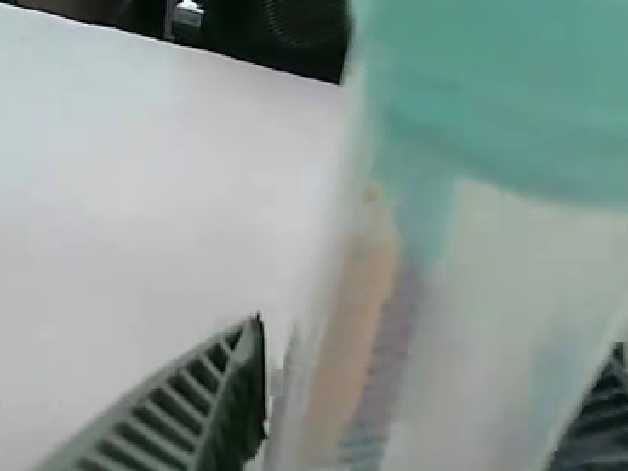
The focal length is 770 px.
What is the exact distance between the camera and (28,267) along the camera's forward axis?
0.307 meters

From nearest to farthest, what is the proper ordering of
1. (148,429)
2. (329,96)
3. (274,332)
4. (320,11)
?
1. (148,429)
2. (274,332)
3. (329,96)
4. (320,11)

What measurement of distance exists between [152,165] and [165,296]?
0.284 feet

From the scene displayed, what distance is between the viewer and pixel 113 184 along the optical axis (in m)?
0.355

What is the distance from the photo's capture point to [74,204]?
340 mm

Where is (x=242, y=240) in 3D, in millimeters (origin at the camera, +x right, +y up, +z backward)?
(-32, -2, -346)

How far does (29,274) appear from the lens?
305mm

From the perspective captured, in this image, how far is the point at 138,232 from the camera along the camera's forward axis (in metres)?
0.336

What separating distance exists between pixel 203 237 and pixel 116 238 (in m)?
0.037

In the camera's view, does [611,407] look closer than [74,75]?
Yes

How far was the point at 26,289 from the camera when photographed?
299 millimetres

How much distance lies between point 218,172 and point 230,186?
0.011 meters

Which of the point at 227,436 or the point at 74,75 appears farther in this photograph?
the point at 74,75

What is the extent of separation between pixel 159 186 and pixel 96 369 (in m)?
0.109

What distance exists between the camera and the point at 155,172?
368 millimetres

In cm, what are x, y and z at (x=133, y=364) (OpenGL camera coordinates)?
(-6.5, -4.7, -28.3)

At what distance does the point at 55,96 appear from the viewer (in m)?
0.397

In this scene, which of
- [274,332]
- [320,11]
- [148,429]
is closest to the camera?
[148,429]

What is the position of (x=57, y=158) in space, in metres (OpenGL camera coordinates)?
(-0.121, 0.036, -0.360)

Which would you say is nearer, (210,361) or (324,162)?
(210,361)

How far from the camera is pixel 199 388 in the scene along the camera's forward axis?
0.365 ft

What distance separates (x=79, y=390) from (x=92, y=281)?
0.173 feet
